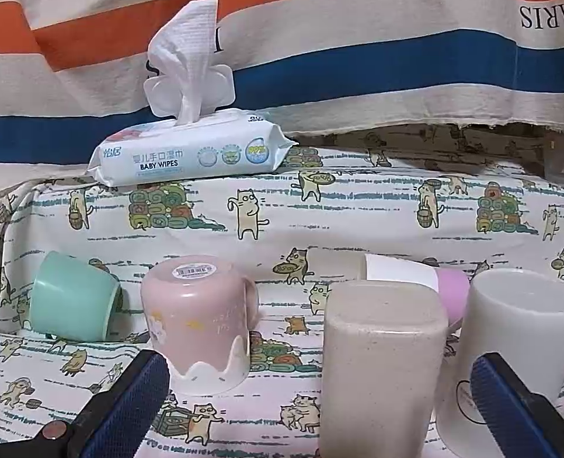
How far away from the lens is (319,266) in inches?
15.36

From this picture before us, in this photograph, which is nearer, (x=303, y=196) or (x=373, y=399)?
(x=373, y=399)

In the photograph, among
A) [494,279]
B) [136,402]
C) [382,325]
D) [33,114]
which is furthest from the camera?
[33,114]

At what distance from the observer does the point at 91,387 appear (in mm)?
259

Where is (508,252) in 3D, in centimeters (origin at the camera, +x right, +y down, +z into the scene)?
(29.5, 2.8, 40.1)

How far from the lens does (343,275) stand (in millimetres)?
393

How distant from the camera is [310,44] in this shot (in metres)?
0.394

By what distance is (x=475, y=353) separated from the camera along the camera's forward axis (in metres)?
0.169

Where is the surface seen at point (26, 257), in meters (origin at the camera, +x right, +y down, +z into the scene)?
(-0.323, 0.030, 0.367)

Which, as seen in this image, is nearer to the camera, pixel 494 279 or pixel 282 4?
pixel 494 279

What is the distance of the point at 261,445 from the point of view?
0.675 ft

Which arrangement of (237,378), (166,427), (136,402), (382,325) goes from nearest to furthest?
(136,402) → (382,325) → (166,427) → (237,378)

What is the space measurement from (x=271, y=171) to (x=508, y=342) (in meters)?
0.286

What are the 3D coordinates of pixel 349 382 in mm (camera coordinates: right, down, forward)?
(33, 78, 168)

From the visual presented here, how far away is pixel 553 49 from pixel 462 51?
7.08 inches

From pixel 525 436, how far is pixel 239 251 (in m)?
0.331

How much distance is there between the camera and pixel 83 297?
32.9 cm

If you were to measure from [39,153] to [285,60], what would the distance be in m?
0.329

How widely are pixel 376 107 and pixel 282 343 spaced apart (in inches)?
11.76

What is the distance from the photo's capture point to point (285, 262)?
1.263ft

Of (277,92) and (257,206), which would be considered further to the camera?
(277,92)

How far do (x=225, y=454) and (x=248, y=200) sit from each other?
0.805 ft

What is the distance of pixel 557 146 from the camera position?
39.0 centimetres
